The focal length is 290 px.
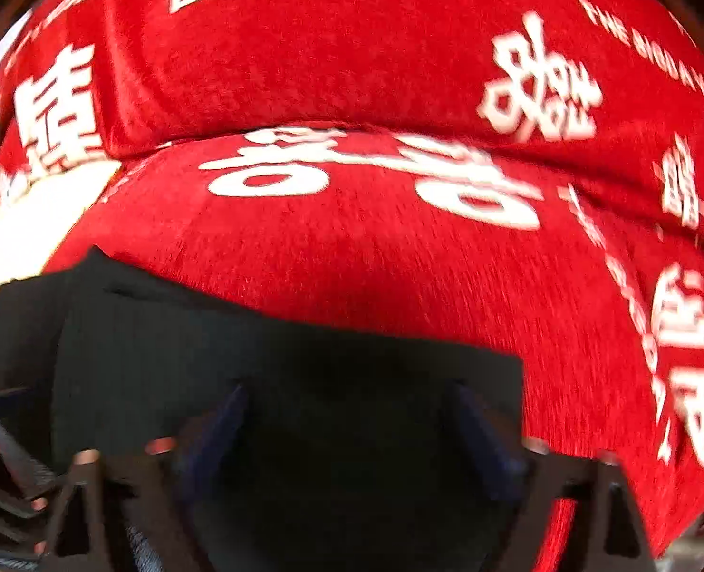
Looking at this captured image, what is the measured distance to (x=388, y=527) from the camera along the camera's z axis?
0.269 ft

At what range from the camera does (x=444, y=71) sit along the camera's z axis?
244 millimetres

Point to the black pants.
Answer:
[305, 363]

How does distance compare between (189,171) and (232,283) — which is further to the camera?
(189,171)

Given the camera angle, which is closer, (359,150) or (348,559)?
(348,559)

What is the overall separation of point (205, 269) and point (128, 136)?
0.389 meters

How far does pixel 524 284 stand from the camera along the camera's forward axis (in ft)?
0.586

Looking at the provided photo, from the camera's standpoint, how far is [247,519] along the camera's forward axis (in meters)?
0.080

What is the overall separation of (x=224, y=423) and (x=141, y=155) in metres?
0.487

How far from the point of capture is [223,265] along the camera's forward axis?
7.19 inches

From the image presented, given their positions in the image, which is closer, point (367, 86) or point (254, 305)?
point (254, 305)

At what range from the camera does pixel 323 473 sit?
3.69 inches

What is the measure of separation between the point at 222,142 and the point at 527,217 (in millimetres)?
370

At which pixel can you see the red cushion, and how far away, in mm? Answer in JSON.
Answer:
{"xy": [401, 267], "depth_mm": 182}

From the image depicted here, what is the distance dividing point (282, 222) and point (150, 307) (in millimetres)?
113

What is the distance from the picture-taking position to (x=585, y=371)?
138 millimetres

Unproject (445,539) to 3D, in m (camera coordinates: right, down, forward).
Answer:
(0.038, 0.098, 0.078)

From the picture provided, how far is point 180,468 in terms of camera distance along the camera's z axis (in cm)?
5.7

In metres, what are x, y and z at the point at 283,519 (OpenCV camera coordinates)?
(-0.026, 0.087, 0.082)
